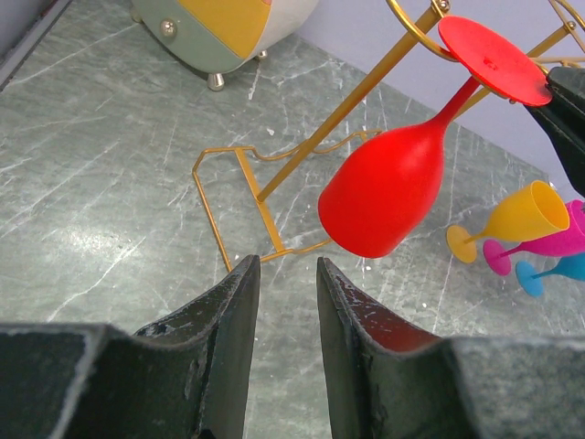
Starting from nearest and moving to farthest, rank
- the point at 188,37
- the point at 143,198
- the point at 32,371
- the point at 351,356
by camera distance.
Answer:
1. the point at 32,371
2. the point at 351,356
3. the point at 143,198
4. the point at 188,37

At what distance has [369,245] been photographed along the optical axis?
0.953 ft

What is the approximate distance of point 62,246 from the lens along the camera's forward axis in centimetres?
36.6

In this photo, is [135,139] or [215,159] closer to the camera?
[135,139]

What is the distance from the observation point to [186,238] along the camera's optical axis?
0.430 metres

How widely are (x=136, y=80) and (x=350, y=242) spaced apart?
0.391 m

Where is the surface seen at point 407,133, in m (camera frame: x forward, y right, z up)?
(0.242, 0.078, 0.060)

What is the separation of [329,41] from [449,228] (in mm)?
436

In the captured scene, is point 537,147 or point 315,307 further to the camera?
point 537,147

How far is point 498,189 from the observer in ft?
2.638

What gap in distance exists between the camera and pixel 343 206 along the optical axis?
287 mm

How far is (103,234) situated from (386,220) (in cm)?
30.2

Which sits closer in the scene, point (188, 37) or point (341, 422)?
point (341, 422)

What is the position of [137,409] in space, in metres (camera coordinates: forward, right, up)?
(0.043, -0.019, -0.023)

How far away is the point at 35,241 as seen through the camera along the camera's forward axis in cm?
35.7

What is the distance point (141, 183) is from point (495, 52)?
0.381 metres

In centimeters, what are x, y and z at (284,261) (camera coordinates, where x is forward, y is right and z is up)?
(47.7, -0.9, -5.2)

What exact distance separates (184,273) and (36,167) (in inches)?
7.77

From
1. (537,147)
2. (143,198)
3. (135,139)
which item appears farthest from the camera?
(537,147)

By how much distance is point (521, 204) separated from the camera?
0.529 metres

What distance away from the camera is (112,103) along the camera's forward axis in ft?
1.509

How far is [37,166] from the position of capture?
0.387 metres

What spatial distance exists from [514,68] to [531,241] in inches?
20.10
